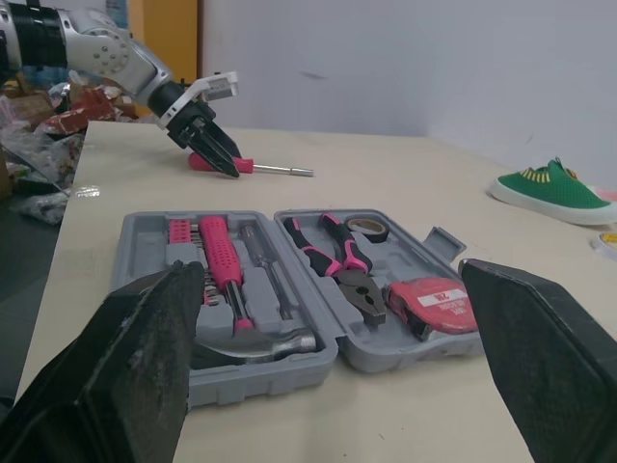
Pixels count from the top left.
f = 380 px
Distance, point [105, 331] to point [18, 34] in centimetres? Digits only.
46.2
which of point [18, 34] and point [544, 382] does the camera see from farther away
point [18, 34]
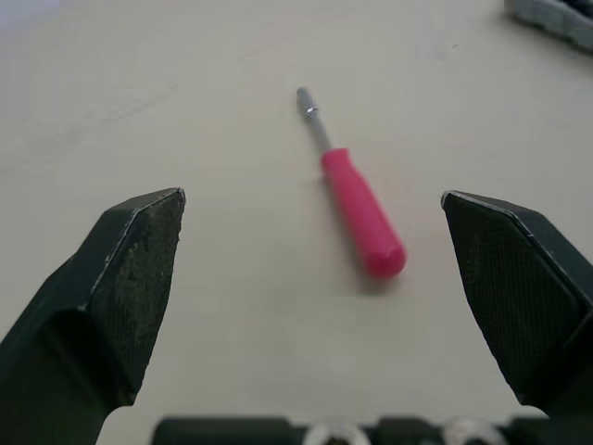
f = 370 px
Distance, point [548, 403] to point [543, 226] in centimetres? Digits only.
3.1
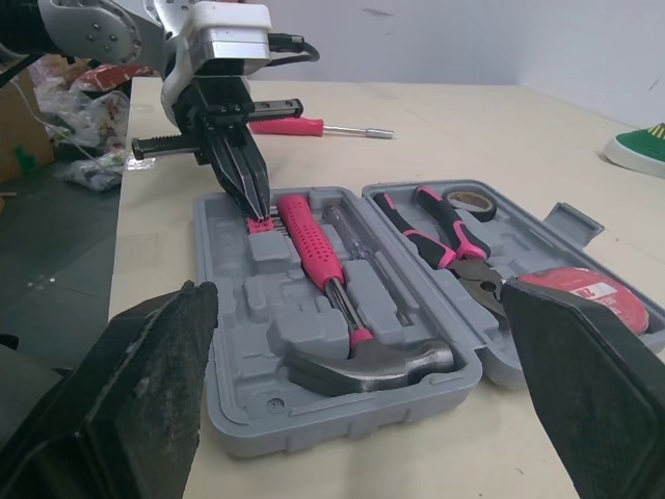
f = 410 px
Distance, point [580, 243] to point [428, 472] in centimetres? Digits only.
21.4
